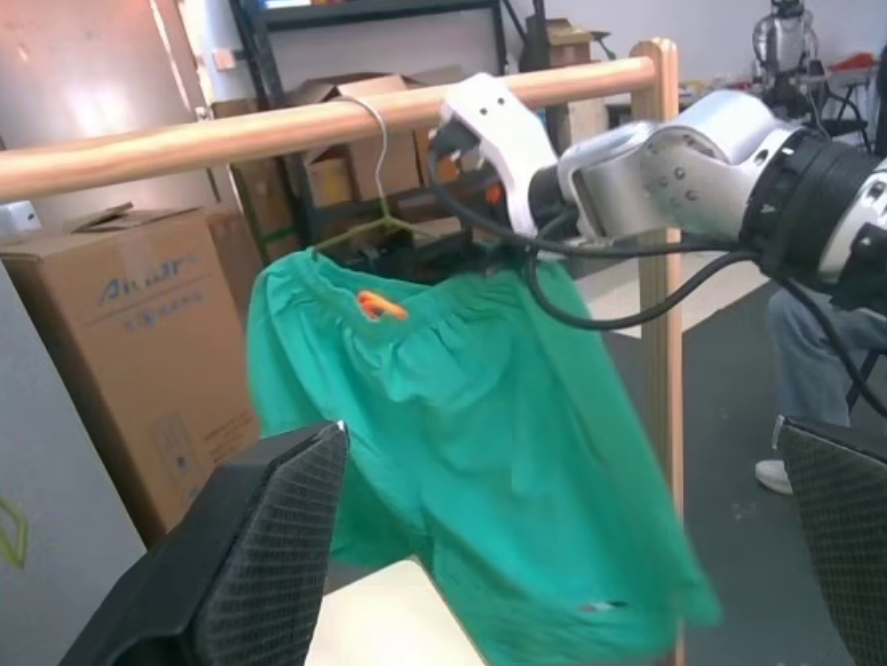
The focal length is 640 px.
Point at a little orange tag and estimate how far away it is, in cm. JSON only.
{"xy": [377, 302], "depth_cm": 47.2}
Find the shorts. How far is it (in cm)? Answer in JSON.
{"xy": [481, 461], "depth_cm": 48.6}
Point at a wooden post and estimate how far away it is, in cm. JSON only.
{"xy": [666, 397], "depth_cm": 66.0}
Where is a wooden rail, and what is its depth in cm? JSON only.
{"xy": [239, 138], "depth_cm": 38.8}
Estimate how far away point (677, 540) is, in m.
0.46
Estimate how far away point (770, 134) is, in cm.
29.7
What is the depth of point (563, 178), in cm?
35.5
